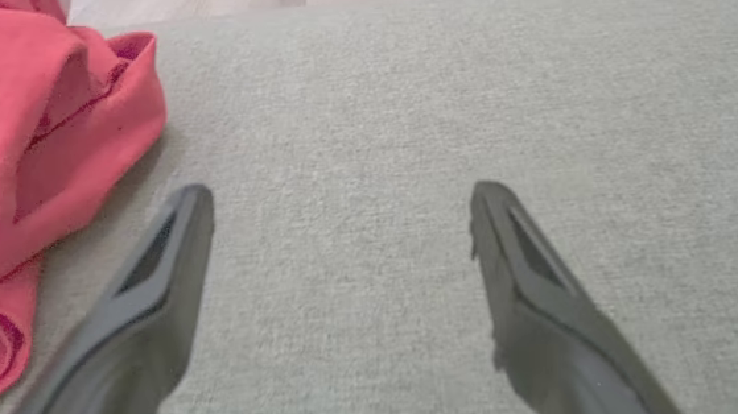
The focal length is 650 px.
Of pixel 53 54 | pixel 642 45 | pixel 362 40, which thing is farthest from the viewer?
pixel 362 40

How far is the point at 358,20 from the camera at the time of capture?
0.369m

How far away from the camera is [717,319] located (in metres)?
0.180

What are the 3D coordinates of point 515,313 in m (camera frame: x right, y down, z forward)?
(0.019, 0.014, 0.086)

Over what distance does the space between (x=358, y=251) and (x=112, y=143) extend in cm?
10.4

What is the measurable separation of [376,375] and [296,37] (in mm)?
230

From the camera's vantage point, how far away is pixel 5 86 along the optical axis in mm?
189

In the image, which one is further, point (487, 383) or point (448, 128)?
point (448, 128)

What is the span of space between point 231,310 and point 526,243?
0.125 metres

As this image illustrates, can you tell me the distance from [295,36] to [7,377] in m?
0.237

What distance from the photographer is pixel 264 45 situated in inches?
13.92

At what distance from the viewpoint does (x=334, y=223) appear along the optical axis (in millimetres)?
224

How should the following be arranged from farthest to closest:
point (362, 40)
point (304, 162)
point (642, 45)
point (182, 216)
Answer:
point (362, 40), point (642, 45), point (304, 162), point (182, 216)

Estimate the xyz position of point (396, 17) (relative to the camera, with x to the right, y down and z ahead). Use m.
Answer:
(0.016, -0.109, 0.365)

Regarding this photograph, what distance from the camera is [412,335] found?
0.186m

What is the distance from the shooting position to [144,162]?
0.264 m

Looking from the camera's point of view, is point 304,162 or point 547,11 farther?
point 547,11

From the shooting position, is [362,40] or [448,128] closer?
[448,128]

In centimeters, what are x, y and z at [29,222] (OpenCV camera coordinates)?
(-10.8, 0.5, 20.1)

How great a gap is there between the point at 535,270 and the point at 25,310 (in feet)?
0.530

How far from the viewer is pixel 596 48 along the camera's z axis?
0.301m

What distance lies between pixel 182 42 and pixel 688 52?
0.267 metres

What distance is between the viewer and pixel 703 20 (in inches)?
12.33
